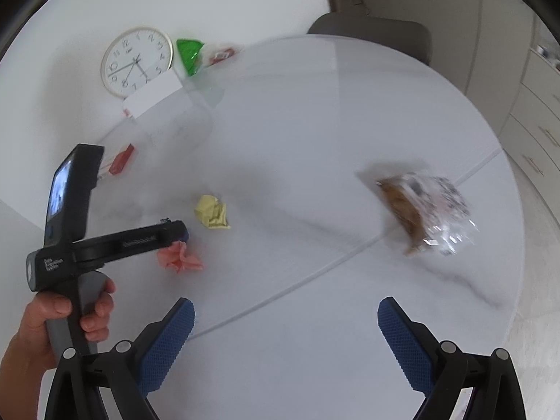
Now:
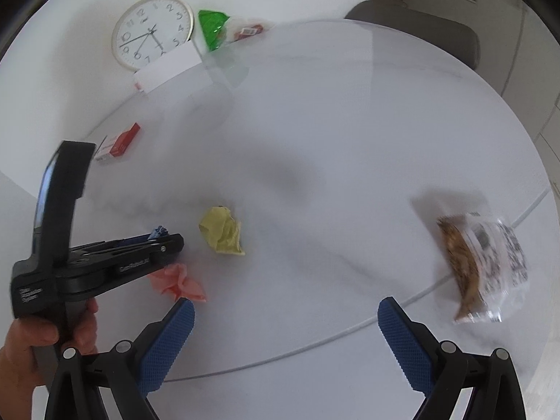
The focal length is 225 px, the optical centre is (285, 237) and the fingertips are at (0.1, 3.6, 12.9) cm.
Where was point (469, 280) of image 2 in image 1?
[414, 225]
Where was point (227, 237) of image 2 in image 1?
[216, 217]
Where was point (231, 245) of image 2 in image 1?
[219, 222]
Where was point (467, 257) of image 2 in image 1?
[407, 206]
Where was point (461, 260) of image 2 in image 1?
[403, 209]
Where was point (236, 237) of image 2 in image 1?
[223, 216]
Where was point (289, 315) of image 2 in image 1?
[268, 268]
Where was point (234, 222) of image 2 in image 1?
[221, 205]
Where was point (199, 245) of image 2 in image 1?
[195, 225]
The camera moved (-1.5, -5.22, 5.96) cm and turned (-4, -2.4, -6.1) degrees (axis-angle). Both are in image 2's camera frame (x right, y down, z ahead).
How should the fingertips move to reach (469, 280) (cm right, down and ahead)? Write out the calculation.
Match in image 1: (414, 225)
Lens distortion: too large to triangulate
Depth by eye ≈ 14.5 cm
Right of the camera ≈ 16.2 cm
Down from the camera ≈ 3.8 cm
Offset = (right, down, depth) - fingertips = (16.2, 3.8, 14.5) - (0.1, 3.6, 12.9) = (16.1, 0.2, 1.6) cm
Would the fingertips close on that exact spot? no
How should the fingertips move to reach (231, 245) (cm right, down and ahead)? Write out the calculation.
Match in image 1: (219, 222)
Lens distortion: small
Corrected for the turn = (219, 222) rotated by (4, 2.4, 6.1) degrees = (231, 200)
Disparity in y = 200 - 245 = -45 px
Pixels from centre = 200 - 237 = -37 px
Depth = (focal length * move down - pixels from centre * move ahead) / disparity = (225 * (-5.22) - (-37) * 5.96) / (-45) = (-1174.5 - (-220.52)) / (-45) = -953.98 / (-45) = 21.2 cm
Right of the camera = (x - centre x) * depth / focal length = (231 - 285) * 21.2 / 225 = -5.1 cm
Down from the camera = (y - centre y) * depth / focal length = (245 - 237) * 21.2 / 225 = 0.8 cm
Offset = (right, down, depth) - fingertips = (-5.1, 0.8, 21.2) - (0.1, 3.6, 12.9) = (-5.2, -2.8, 8.3) cm
Would the fingertips close on that exact spot? no
